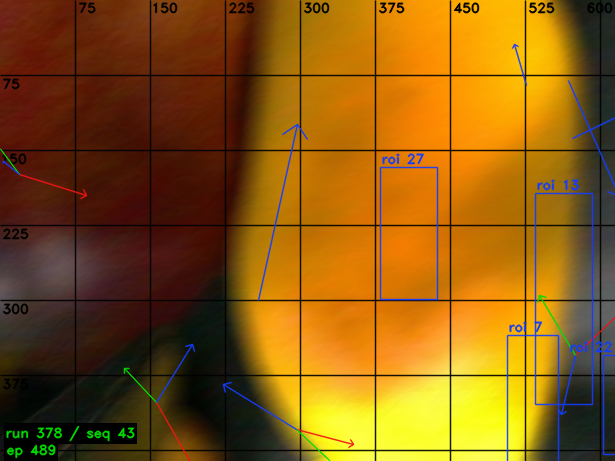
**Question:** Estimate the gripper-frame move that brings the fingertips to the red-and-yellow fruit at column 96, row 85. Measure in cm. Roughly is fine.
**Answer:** 6 centimeters to the left, 3 centimeters up and 4 centimeters forward, relative to the hand.

